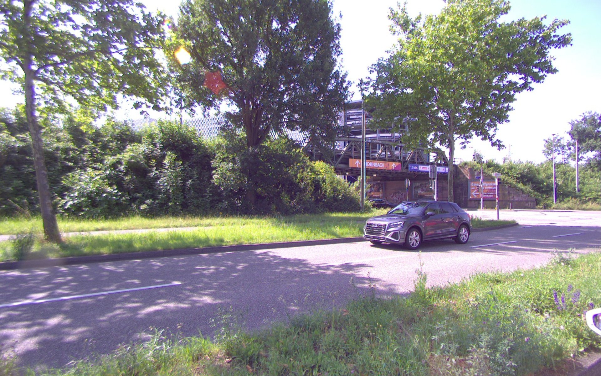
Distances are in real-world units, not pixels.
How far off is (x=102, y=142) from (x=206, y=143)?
7.24m

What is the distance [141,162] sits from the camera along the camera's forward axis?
2068 cm

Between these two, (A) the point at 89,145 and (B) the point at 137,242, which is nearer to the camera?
(B) the point at 137,242

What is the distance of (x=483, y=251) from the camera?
8.64 m

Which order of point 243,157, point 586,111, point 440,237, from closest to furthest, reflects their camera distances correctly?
point 440,237 → point 243,157 → point 586,111

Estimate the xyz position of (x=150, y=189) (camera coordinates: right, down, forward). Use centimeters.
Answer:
(-1026, -8, 2081)

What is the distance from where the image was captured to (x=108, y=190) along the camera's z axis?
1871 centimetres

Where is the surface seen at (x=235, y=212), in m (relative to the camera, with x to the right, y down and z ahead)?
(-4.66, 1.48, 21.44)

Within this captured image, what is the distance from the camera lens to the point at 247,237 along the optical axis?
10082mm

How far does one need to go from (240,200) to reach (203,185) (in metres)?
2.93

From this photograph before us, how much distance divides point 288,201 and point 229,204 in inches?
186

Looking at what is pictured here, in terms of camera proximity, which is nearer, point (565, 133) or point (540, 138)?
point (540, 138)

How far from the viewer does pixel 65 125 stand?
73.0 ft

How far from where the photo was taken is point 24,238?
278 inches

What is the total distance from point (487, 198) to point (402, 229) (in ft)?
144

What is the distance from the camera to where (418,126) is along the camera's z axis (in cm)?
2040

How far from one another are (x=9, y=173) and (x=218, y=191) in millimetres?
11910

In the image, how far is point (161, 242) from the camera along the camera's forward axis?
28.2ft

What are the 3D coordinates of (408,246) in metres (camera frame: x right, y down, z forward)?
(3.35, 1.70, 9.77)

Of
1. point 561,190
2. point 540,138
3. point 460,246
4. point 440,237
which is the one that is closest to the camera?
point 460,246

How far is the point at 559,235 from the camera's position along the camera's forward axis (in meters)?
12.2

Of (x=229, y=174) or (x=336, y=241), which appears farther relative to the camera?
(x=229, y=174)

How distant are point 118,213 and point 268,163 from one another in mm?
9777
